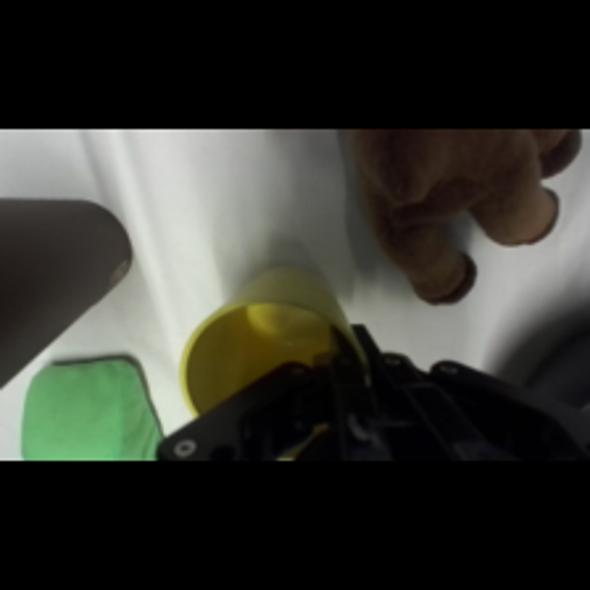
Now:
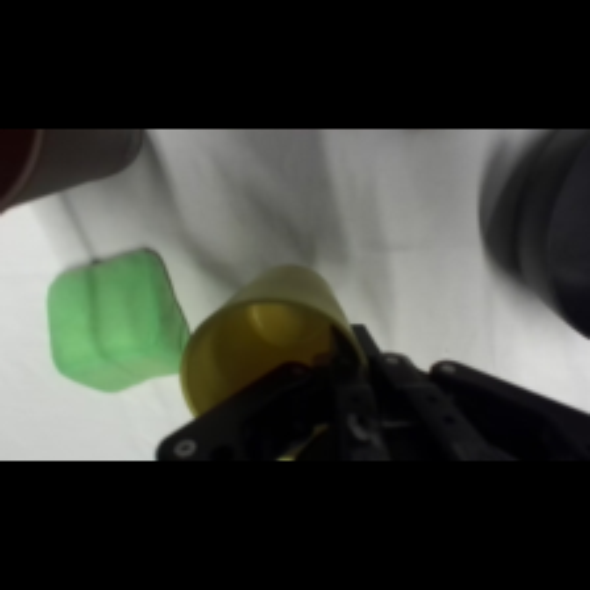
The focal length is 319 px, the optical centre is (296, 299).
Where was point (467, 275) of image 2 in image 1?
hidden
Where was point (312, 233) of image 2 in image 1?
hidden
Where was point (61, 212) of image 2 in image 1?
hidden
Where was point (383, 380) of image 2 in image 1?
on the gripper
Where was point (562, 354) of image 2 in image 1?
out of view
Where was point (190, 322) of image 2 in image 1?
[163, 424]
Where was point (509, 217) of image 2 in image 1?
hidden
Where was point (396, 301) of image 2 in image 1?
hidden
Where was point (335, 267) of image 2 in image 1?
hidden
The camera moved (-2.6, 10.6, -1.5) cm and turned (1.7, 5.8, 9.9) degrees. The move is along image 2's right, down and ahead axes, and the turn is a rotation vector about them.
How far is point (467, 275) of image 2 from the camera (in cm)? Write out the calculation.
In image 1: hidden, so can't triangulate
Depth by eye ≈ 25.3 cm
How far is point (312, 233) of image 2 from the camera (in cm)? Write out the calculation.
In image 1: hidden, so can't triangulate
Depth by eye ≈ 23.4 cm
